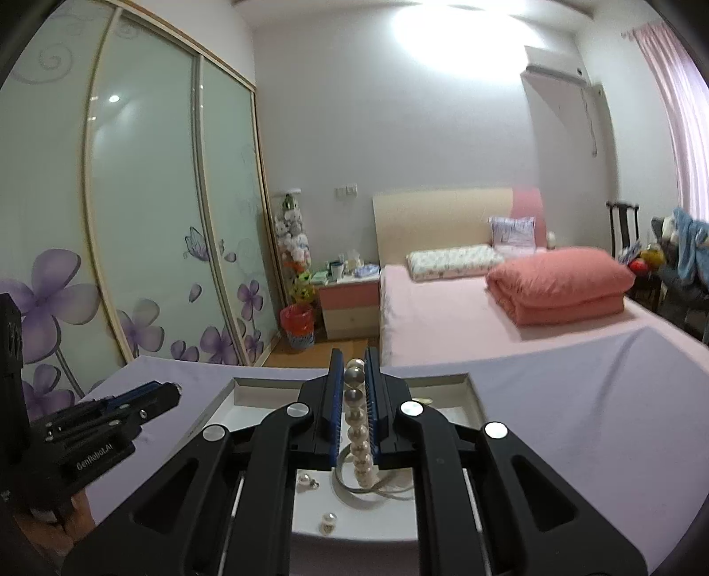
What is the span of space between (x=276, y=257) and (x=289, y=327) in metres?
0.637

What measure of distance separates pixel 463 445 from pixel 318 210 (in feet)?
7.352

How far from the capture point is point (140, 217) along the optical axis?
89.5 centimetres

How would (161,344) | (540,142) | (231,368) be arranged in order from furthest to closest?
(540,142) → (161,344) → (231,368)

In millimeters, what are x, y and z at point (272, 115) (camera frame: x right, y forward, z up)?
(-713, 1981, 1516)

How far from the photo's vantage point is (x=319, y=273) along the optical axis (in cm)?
218.4

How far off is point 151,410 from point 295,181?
2.253 meters

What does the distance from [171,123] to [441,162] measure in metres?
1.929

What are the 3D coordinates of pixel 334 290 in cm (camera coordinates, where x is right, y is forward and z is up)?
(-14.0, 199.8, -2.0)

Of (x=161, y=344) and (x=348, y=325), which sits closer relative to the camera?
(x=161, y=344)

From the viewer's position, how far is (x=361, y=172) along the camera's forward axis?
2059 millimetres

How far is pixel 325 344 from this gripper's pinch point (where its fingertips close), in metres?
1.971

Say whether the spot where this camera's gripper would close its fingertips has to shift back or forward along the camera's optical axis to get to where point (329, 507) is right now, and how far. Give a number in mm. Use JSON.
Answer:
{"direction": "forward", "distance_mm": 57}

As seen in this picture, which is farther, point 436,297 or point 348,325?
point 348,325

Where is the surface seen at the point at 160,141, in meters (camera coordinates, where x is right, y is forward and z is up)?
(-0.966, 0.963, 0.735)

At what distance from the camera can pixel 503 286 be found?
4.049 feet

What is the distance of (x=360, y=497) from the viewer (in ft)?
0.638

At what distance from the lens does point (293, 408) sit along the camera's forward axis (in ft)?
0.259

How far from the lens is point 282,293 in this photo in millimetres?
2366

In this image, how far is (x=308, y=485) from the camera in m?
0.212

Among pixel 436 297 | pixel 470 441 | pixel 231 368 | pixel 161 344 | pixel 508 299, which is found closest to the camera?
pixel 470 441

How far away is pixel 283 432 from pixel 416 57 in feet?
8.795

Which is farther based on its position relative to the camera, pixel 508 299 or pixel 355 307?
pixel 355 307

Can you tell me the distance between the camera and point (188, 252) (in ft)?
4.072

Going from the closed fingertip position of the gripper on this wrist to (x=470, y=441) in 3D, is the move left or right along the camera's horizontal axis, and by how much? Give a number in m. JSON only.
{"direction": "right", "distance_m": 0.036}

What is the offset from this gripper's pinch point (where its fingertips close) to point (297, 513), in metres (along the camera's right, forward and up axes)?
(-0.052, 0.051, -0.166)

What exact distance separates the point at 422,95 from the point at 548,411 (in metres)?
2.380
